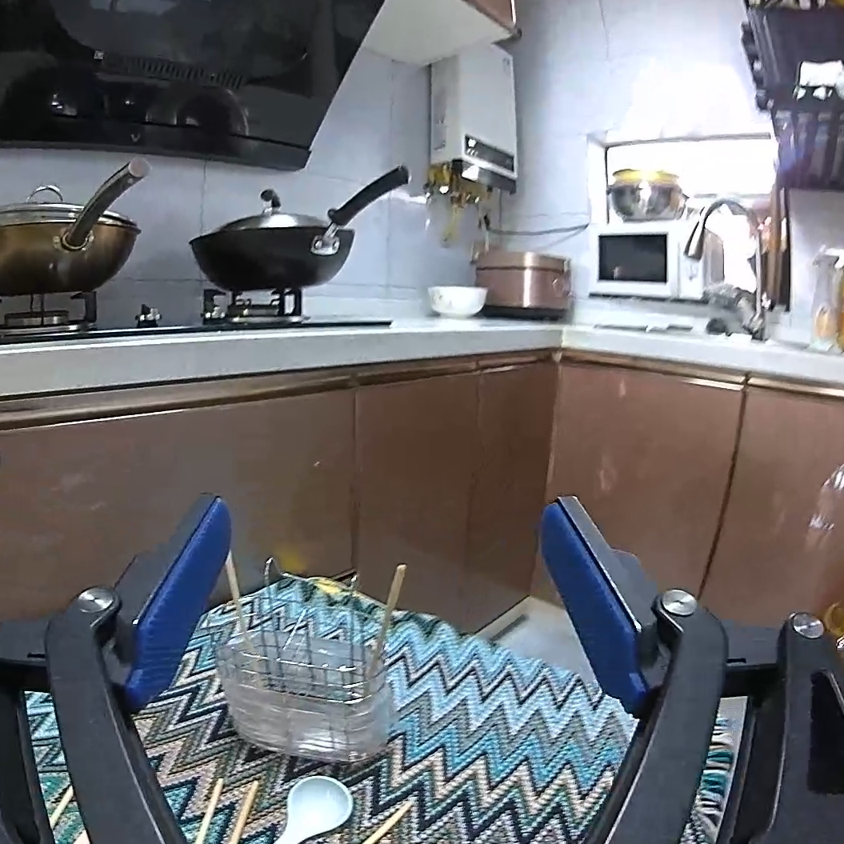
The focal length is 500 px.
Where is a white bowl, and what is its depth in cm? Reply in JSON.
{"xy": [448, 300], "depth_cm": 140.5}
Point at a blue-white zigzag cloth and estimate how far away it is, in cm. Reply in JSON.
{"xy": [506, 751], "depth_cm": 33.9}
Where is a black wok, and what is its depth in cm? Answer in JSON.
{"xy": [275, 250], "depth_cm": 80.1}
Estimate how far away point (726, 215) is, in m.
1.16
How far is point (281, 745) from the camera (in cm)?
32.9
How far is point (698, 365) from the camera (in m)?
0.85
